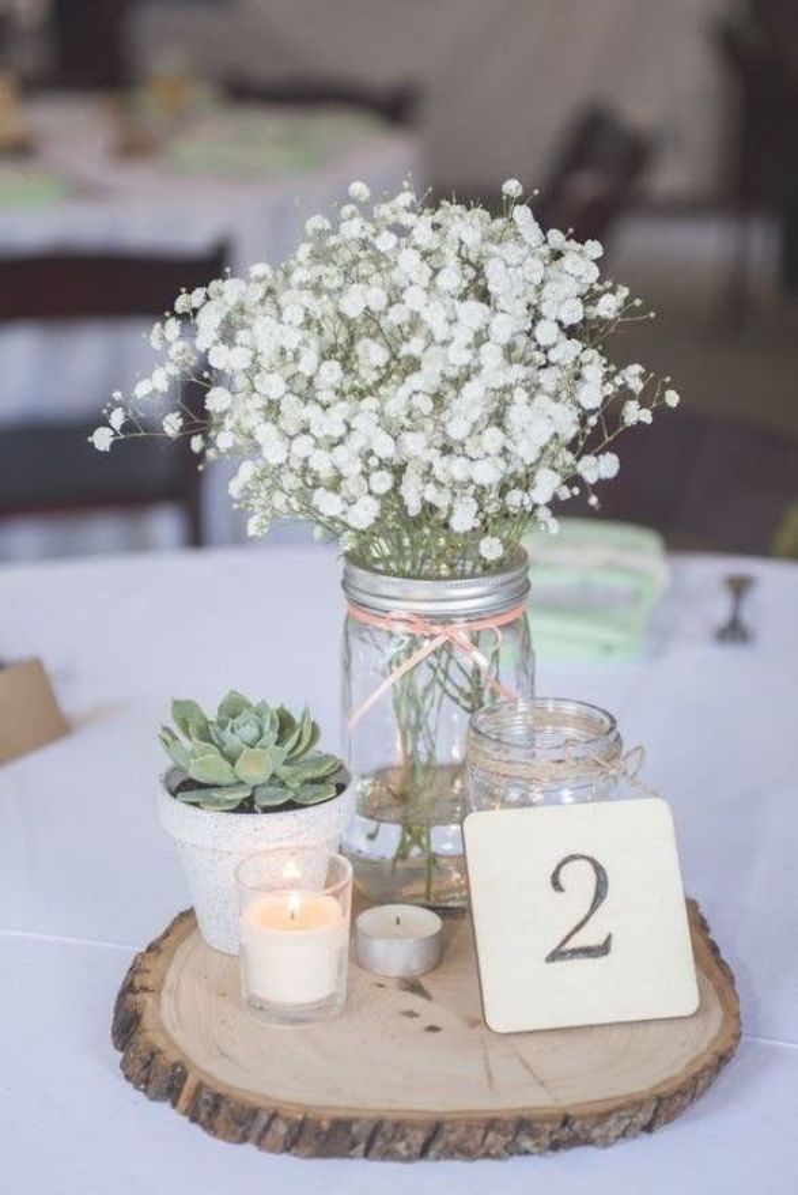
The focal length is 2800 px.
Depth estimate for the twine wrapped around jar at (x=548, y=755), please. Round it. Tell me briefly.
The z-distance from the camera to the twine wrapped around jar at (x=548, y=755) is 1.32 metres.
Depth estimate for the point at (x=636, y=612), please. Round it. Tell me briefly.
The z-distance from the camera to the point at (x=636, y=612) is 1.84 metres.
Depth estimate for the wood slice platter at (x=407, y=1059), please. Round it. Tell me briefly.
The z-distance from the camera to the wood slice platter at (x=407, y=1059) is 1.27 metres.
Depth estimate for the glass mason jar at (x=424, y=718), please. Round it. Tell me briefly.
The z-distance from the camera to the glass mason jar at (x=424, y=718) is 1.41 metres.
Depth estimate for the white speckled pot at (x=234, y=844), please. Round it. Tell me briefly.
The z-distance from the camera to the white speckled pot at (x=234, y=844) is 1.32 metres.
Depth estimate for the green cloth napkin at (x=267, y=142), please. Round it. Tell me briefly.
The z-distance from the camera to the green cloth napkin at (x=267, y=142) is 3.91 metres.
